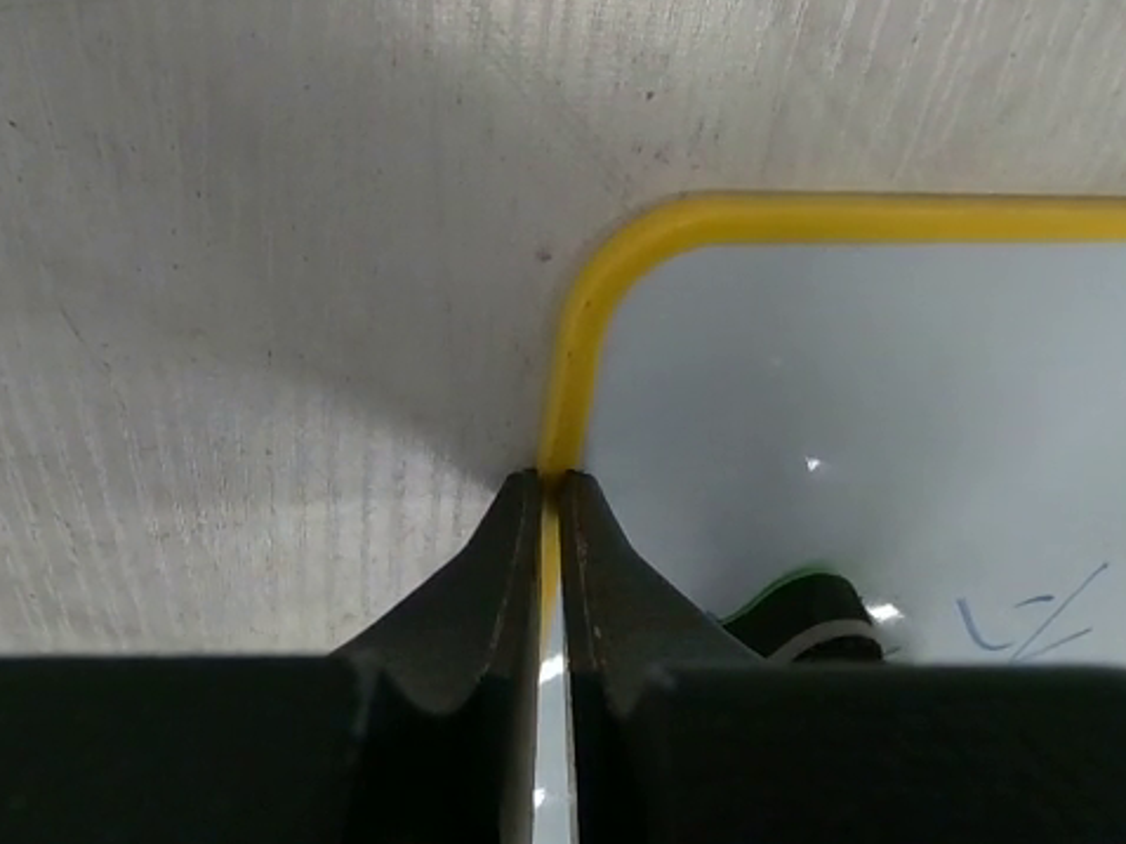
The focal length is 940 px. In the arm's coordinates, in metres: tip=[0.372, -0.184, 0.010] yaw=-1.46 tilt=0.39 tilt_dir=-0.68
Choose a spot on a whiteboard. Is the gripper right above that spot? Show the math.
Whiteboard: pixel (934, 420)
Where the gripper would land: (507, 458)
Offset right in the image ≈ 0.081 m
Offset up in the image ≈ -0.006 m (measured parallel to the ground, though from here the point appears above the landing spot)
Image right, in the arm's axes = (cos(yaw), sin(yaw)) = (cos(-1.46), sin(-1.46)) = (0.111, -0.994)
Image up, in the arm's axes = (-sin(yaw), cos(yaw)) = (0.994, 0.111)
Move = offset right × image right + offset up × image up = 0.081 × (0.111, -0.994) + (-0.006) × (0.994, 0.111) = (0.003, -0.081) m
Goal = tip + move = (0.372, -0.184) + (0.003, -0.081) = (0.375, -0.265) m
Length of the move = √(0.003² + (-0.081)²) = 0.081 m
Lined up (within 0.02 m)? 0.081 ≥ 0.02, so no
